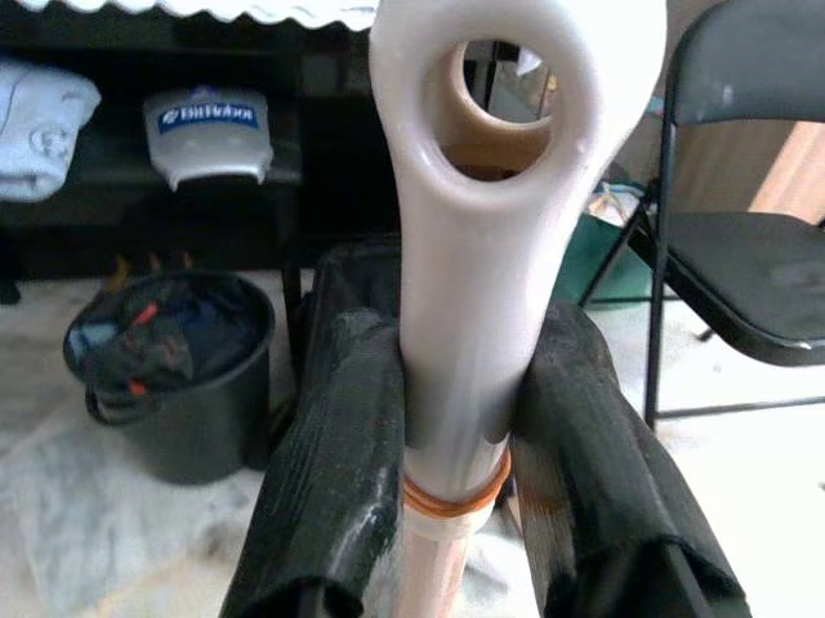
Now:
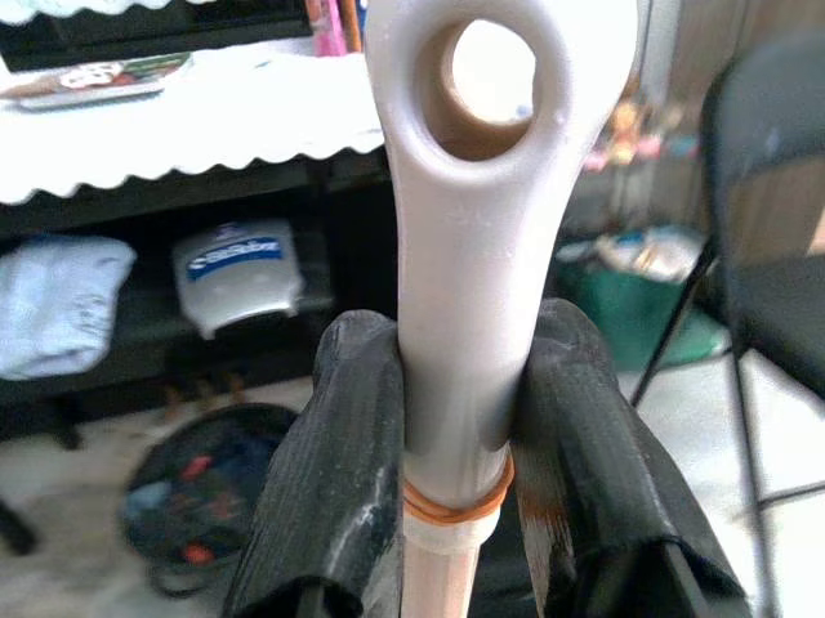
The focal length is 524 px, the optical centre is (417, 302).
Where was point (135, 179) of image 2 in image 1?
[114, 8]
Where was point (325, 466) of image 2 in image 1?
on the gripper
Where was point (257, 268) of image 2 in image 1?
[230, 131]
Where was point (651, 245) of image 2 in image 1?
[606, 193]
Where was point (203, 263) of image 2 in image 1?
[175, 117]
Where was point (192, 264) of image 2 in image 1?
[164, 117]
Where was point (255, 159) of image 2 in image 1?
[244, 13]
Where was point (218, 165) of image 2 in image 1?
[204, 11]
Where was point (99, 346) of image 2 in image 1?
[59, 177]
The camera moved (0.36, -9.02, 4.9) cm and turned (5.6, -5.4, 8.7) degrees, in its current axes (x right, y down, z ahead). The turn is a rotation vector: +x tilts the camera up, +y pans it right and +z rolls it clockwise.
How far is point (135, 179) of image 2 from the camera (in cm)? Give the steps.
In image 1: (114, 8)
Lens distortion: small
With the camera's turn undone = (114, 8) rotated by (-5.6, 5.4, -8.7) degrees = (155, 125)
Parallax in y = 125 - 179 = -54 px
Pixels from centre = 125 - 302 = -177 px
Depth = (focal length * move down - pixels from centre * move ahead) / parallax = (524 * (-9.02) - (-177) * 4.9) / (-54) = (-4726.48 - (-867.3)) / (-54) = -3859.18 / (-54) = 71.5 cm
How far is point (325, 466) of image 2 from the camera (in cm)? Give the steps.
In image 1: it moves with the camera, so can't triangulate
Estimated depth: about 6.0 cm
